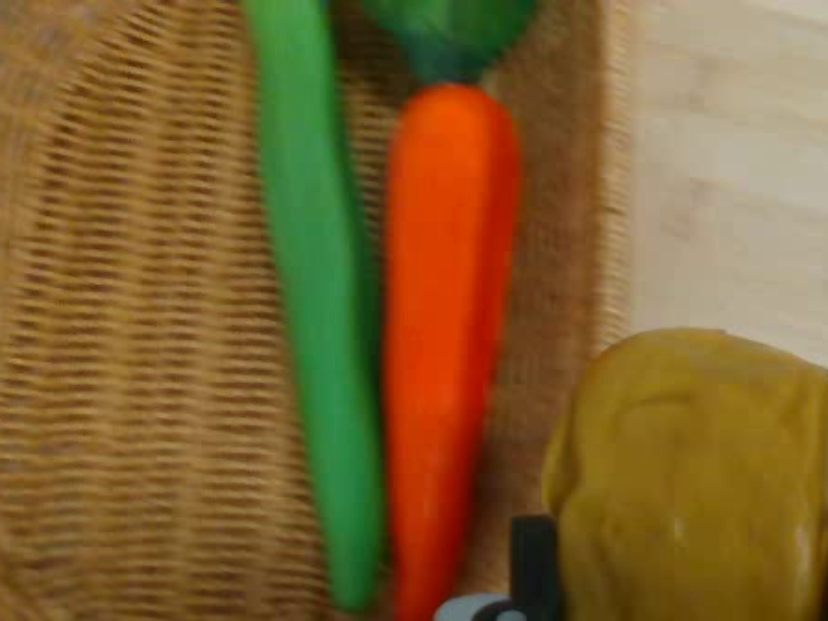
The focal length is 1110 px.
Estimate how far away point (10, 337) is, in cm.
38.0
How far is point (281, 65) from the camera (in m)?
0.367
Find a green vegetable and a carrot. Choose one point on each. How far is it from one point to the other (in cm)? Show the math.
Green vegetable: pixel (324, 259), depth ~ 35.1 cm
Carrot: pixel (457, 174), depth ~ 34.7 cm
Difference across the image ~ 4.9 cm
Depth difference = 35.1 - 34.7 = 0.4 cm
Distance = sqrt(difference across the image**2 + depth difference**2) = sqrt(4.9**2 + 0.4**2) = 4.9 cm
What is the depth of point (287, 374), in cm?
37.4
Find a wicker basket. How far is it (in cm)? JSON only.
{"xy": [124, 599], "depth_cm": 35.5}
